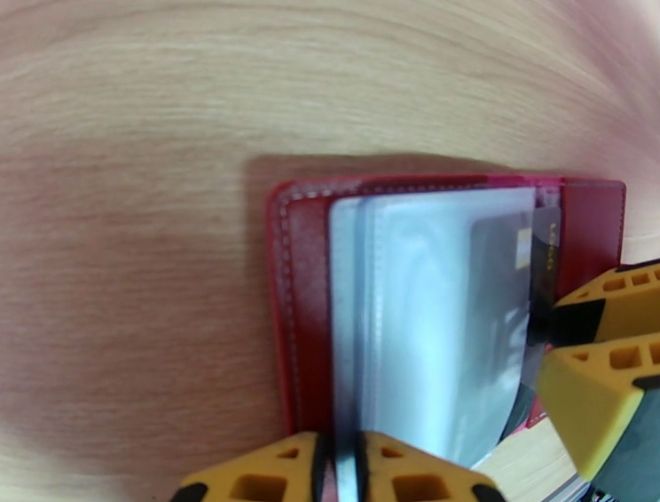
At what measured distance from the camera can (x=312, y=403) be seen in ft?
0.27

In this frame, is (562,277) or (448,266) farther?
(562,277)

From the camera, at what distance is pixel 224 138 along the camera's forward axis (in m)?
0.07

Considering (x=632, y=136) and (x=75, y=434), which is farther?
(x=632, y=136)

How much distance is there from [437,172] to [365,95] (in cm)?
2.7

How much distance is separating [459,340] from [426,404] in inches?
0.76

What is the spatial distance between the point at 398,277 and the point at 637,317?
0.10 meters

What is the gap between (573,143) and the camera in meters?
0.11

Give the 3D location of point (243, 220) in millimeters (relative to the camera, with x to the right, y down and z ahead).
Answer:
(-18, -6, 75)

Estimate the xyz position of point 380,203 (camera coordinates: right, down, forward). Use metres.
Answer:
(0.010, -0.009, 0.074)

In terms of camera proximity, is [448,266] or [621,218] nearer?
[448,266]

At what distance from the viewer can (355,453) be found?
0.09 m

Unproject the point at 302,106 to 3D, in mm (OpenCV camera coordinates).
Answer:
(-6, -31, 75)

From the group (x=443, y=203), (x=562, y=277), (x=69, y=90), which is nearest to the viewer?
(x=69, y=90)

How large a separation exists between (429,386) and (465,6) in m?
0.11

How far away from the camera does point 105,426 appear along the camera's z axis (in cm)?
6.9

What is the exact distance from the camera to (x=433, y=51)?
84 millimetres

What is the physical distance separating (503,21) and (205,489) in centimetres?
14.7

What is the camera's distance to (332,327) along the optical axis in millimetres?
78

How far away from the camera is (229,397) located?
0.08m

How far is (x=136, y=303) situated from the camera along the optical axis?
6.9 cm

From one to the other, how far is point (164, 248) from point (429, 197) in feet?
0.18

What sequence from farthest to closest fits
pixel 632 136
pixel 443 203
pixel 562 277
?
pixel 632 136 → pixel 562 277 → pixel 443 203
